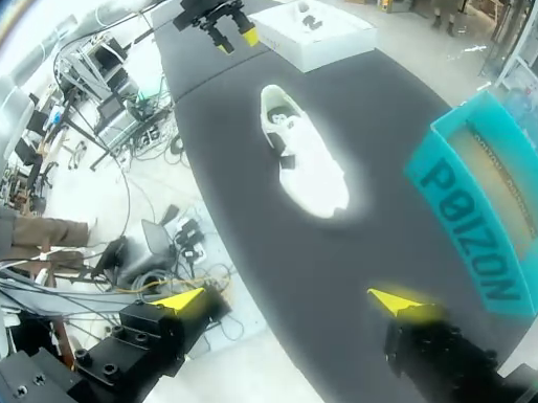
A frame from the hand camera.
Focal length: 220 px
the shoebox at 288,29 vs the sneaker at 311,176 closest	sneaker
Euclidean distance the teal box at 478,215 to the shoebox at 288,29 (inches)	29
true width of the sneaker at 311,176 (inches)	3
